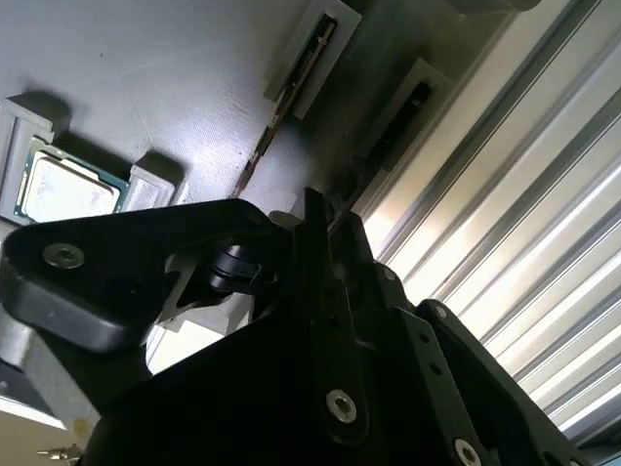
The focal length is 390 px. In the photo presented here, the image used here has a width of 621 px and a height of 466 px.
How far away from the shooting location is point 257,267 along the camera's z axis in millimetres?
107

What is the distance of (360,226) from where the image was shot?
0.143m

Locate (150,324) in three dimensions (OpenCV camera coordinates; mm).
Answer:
(-29, 16, 69)

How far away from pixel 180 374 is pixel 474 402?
6.7 cm

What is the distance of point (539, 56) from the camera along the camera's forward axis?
0.143 metres

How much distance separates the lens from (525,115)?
0.506ft

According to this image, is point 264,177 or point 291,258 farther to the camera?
point 264,177

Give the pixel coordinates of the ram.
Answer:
(278,114)

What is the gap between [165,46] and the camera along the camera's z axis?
13.5 centimetres

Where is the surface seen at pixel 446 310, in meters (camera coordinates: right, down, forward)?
(0.041, 0.023, 0.115)

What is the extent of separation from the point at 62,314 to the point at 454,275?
17.2 cm

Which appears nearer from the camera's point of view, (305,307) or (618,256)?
(305,307)

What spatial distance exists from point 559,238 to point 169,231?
178 mm

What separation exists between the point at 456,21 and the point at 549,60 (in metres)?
0.042

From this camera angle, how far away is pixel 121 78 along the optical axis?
5.51 inches

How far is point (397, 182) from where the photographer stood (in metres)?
0.168

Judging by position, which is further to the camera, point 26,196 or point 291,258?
point 26,196

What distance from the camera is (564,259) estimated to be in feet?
0.616
